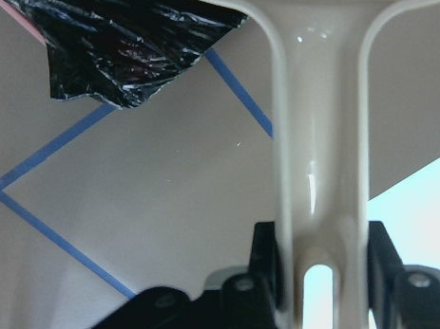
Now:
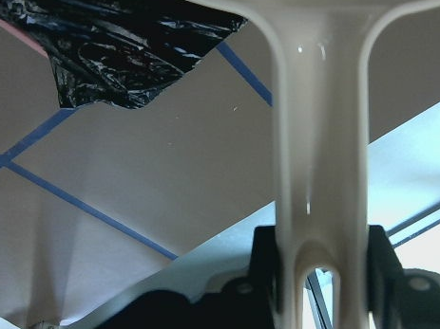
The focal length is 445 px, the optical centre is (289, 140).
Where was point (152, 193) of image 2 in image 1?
[147, 239]
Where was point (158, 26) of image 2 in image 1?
[157, 17]
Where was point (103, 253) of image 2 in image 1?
[88, 311]
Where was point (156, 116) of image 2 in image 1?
[156, 147]
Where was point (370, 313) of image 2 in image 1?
moved
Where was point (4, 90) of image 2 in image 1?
[5, 111]
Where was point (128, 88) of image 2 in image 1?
[123, 82]
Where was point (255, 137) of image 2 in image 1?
[258, 178]
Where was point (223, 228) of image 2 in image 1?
hidden
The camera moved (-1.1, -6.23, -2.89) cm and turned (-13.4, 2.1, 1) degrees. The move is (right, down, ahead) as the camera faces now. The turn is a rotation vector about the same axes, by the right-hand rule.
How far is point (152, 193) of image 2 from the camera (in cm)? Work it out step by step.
Same point in image 1: (147, 239)
Lens distortion: small
Corrected for the turn = (147, 239) rotated by (13.4, -2.1, -1) degrees = (133, 136)
Shift in y = 136 − 193 = -57 px
Pixels from centre = 136 − 140 = -4 px
Depth = (focal length × move down − pixels from centre × move ahead) / shift = (445 × (-6.23) − (-4) × (-2.89)) / (-57) = (-2772.35 − 11.56) / (-57) = -2783.91 / (-57) = 48.8 cm
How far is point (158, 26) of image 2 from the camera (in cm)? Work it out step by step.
Same point in image 1: (157, 17)
Lens distortion: small
Corrected for the turn = (157, 17) rotated by (13.4, -2.1, -1) degrees = (121, -105)
Shift in y = -105 − 26 = -131 px
Pixels from centre = -105 − 140 = -245 px
Depth = (focal length × move down − pixels from centre × move ahead) / shift = (445 × (-6.23) − (-245) × (-2.89)) / (-131) = (-2772.35 − 708.05) / (-131) = -3480.4 / (-131) = 26.6 cm
